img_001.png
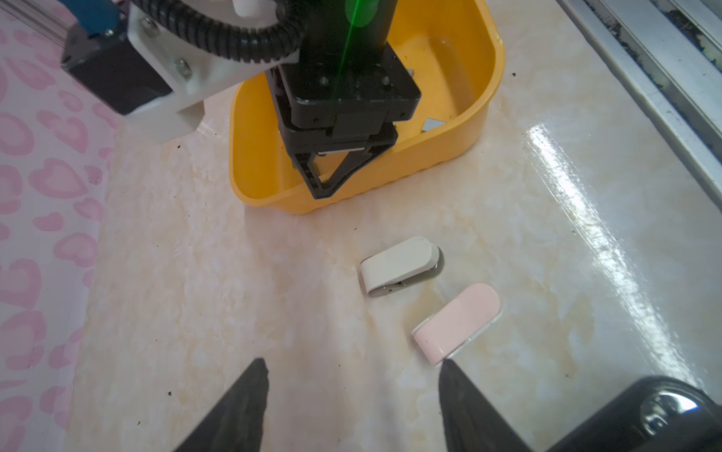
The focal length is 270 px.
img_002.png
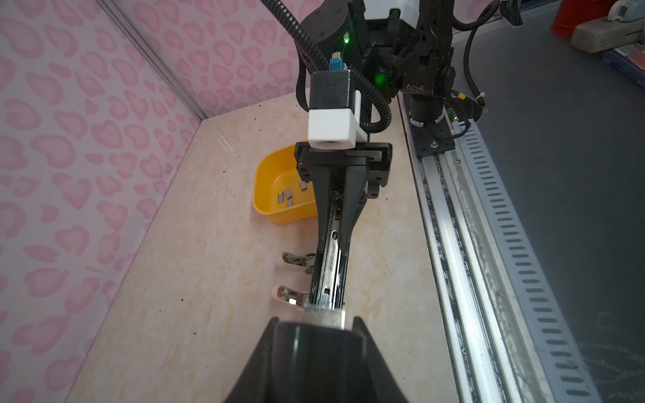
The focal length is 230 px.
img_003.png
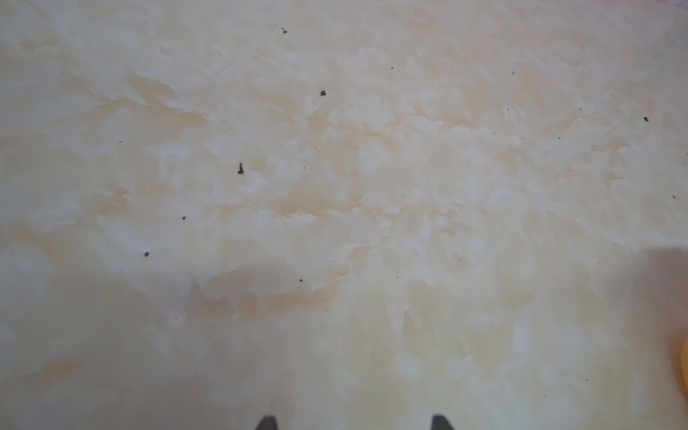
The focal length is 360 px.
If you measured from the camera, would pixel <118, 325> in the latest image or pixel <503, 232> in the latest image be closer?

pixel <118, 325> in the latest image

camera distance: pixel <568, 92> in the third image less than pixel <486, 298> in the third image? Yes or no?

no

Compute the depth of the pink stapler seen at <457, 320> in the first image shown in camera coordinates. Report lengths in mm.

175

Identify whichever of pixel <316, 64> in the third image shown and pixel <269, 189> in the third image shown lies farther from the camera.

pixel <316, 64> in the third image shown

